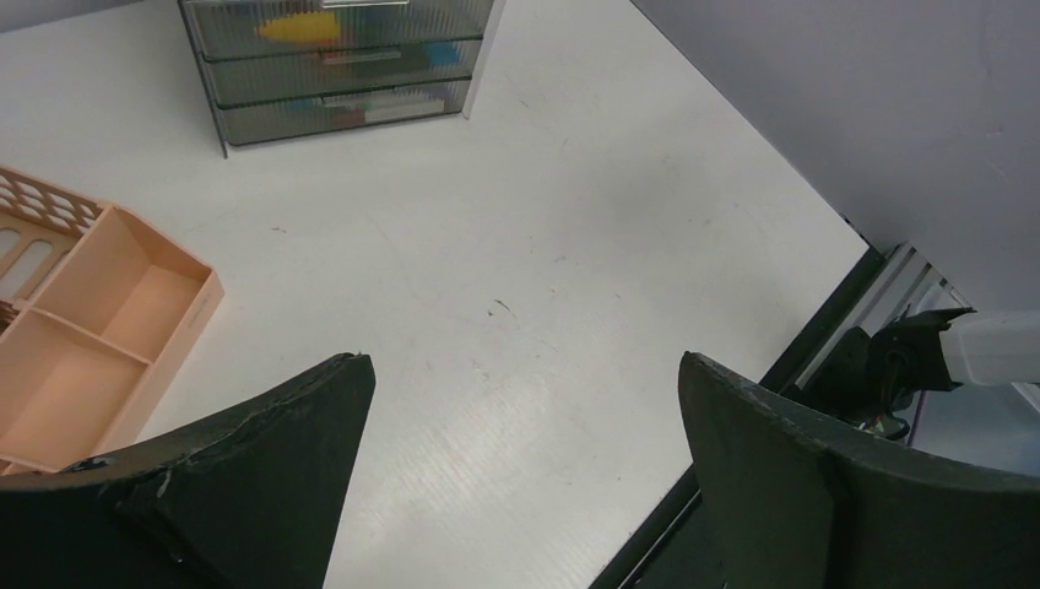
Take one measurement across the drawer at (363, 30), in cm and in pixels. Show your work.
Physical size: about 23.4 cm
Edges: (195, 30), (483, 30)
Apparent size = 483 - 195 = 288 px
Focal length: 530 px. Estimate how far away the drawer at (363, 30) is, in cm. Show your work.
Depth = focal length * physical size / apparent size = 530 * 23.4 / 288 = 43.1 cm
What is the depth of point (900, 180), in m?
0.730
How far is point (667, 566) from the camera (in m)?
0.464
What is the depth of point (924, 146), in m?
0.689
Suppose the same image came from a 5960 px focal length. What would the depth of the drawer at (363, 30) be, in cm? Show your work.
Depth = focal length * physical size / apparent size = 5960 * 23.4 / 288 = 484.2 cm
